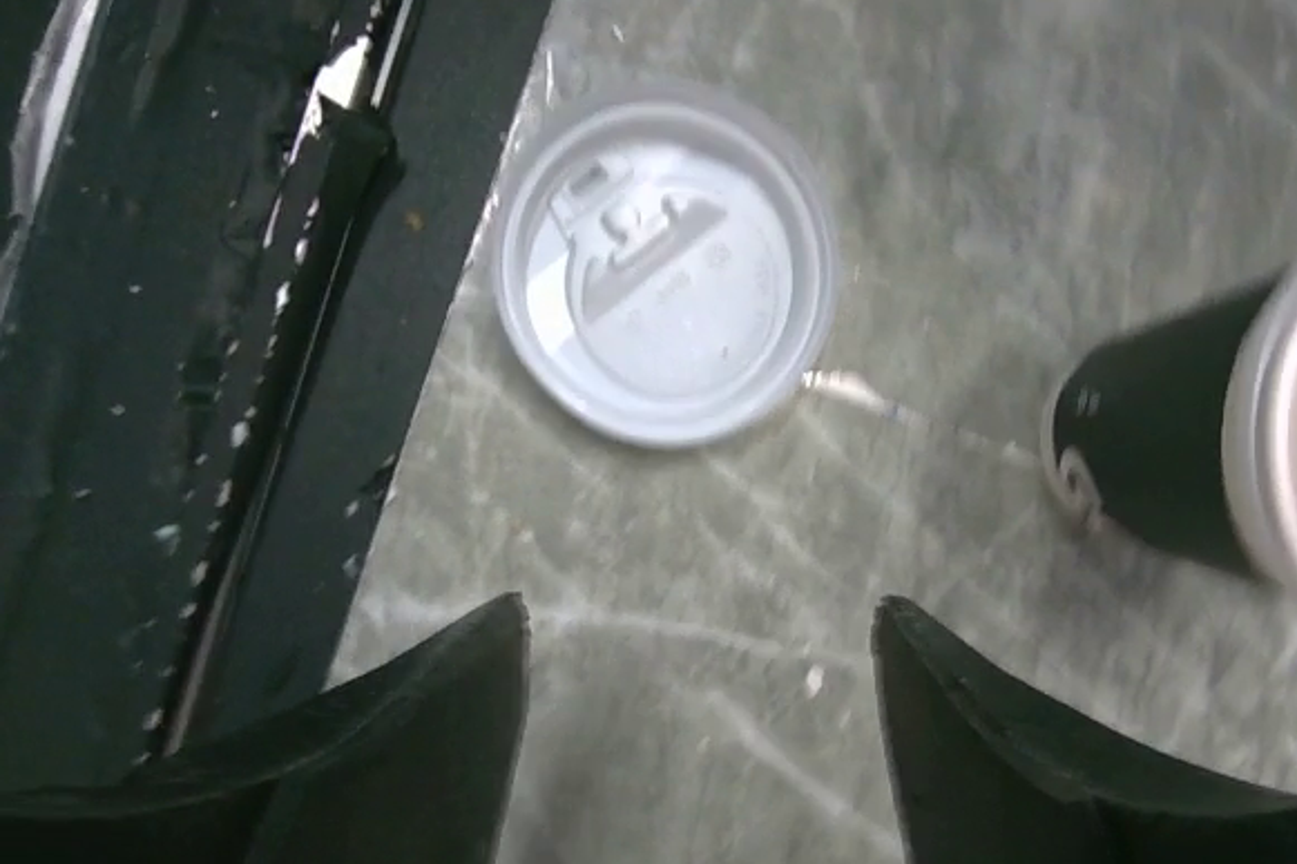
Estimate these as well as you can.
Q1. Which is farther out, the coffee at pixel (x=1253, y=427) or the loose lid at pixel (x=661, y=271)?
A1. the loose lid

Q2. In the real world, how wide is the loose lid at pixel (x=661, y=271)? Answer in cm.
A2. 10 cm

